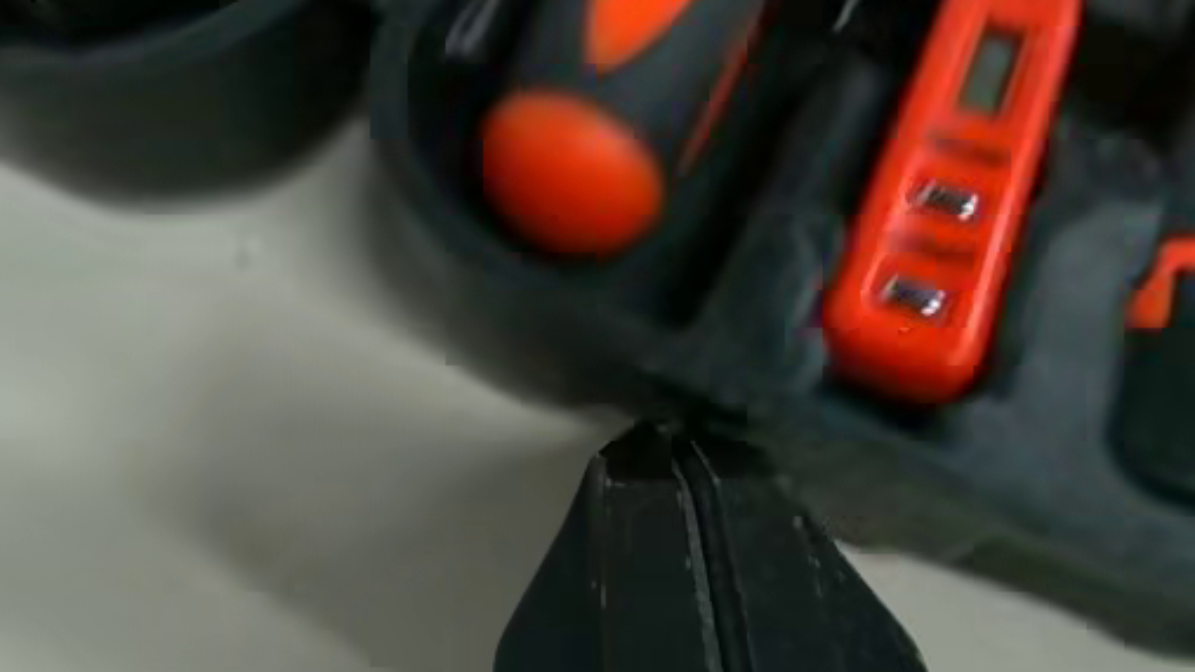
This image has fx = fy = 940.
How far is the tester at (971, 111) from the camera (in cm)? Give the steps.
Actual size ~ 1.7 cm
Edges: (905, 92), (1047, 134)
Size in pixels = sqrt((1047 - 905)**2 + (134 - 92)**2) = 148 px
Distance from the camera = focal length * actual size / size in pixels = 940 * 1.7 / 148 = 10.8 cm
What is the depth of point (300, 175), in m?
0.115
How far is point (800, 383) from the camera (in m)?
0.088
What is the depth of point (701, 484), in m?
0.086
